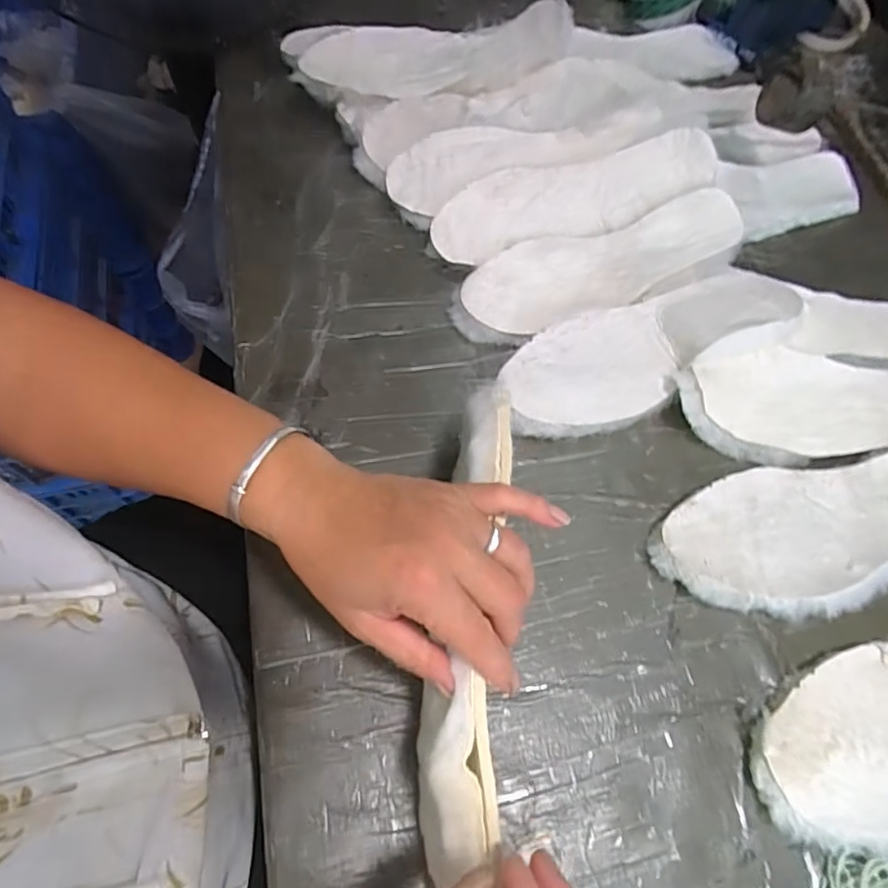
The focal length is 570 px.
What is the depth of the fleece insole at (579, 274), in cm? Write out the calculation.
Opposite edges: (450, 317), (741, 217)
True size ≈ 26.1 cm
Apparent size = sqrt((741 - 450)^2 + (317 - 217)^2) = 308 px
Distance = focal length * true size / apparent size = 570 * 26.1 / 308 = 48.3 cm
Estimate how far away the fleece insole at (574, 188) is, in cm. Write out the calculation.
Opposite edges: (430, 233), (716, 159)
True size ≈ 26.4 cm
Apparent size = sqrt((716 - 430)^2 + (233 - 159)^2) = 295 px
Distance = focal length * true size / apparent size = 570 * 26.4 / 295 = 51.0 cm
